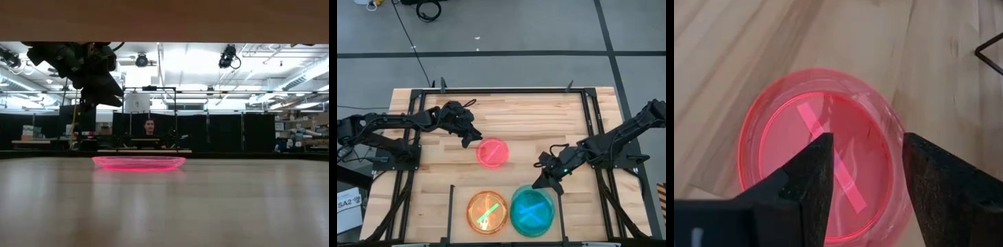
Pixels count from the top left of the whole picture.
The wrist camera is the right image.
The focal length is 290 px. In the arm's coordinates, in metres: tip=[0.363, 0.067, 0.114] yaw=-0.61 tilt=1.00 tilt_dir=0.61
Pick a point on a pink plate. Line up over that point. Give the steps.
Pink plate: at (856, 144)
Going straight down, the gripper lands at: (780, 206)
Gap right in the picture ~ 0.061 m
Gap up in the picture ~ 0.058 m
Picture right, in the arm's axes = (cos(yaw), sin(yaw)) = (cos(-0.61), sin(-0.61)) = (0.820, -0.573)
Picture up, in the arm's axes = (-sin(yaw), cos(yaw)) = (0.573, 0.820)
Move = gap right * picture right + gap up * picture up = 0.061 * (0.820, -0.573) + 0.058 * (0.573, 0.820) = (0.083, 0.013) m
Target = tip + move = (0.363, 0.067) + (0.083, 0.013) = (0.446, 0.080) m
Length of the move = sqrt(0.083**2 + 0.013**2) = 0.084 m
Lined up to begin with (within 0.02 m)? 0.084 >= 0.02, so no
